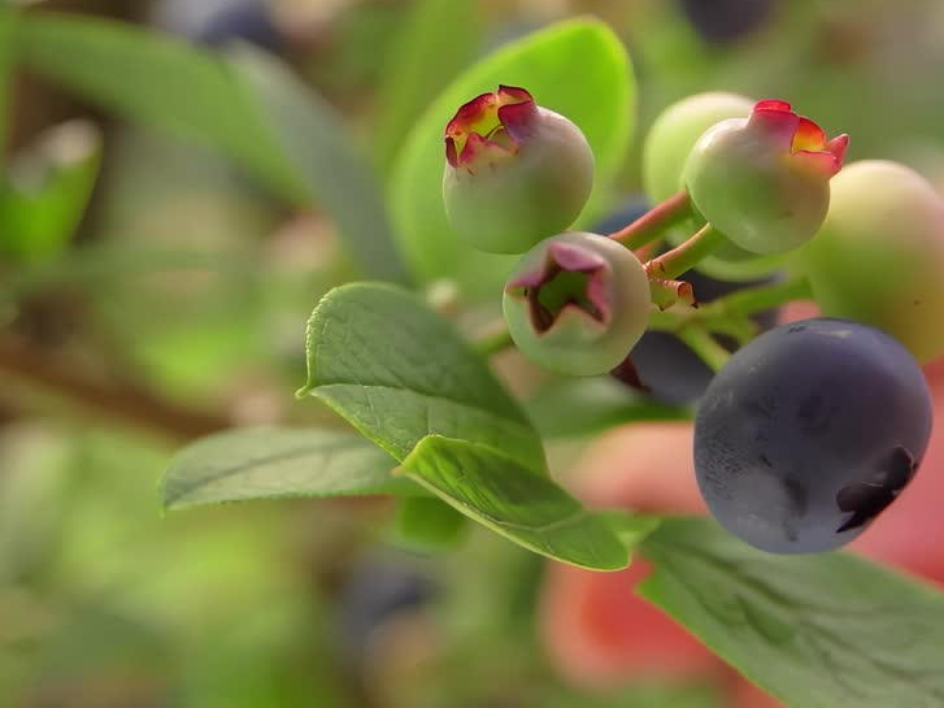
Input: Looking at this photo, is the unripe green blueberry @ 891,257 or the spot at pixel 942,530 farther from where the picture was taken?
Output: The spot at pixel 942,530.
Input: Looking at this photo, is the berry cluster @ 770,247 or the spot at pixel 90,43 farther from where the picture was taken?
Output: The spot at pixel 90,43.
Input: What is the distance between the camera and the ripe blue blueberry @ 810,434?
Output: About 11.3 centimetres.
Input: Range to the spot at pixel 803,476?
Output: About 11.3 centimetres.
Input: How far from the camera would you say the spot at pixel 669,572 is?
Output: About 12.4 centimetres.
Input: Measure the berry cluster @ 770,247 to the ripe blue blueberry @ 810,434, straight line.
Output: About 1.0 centimetres.
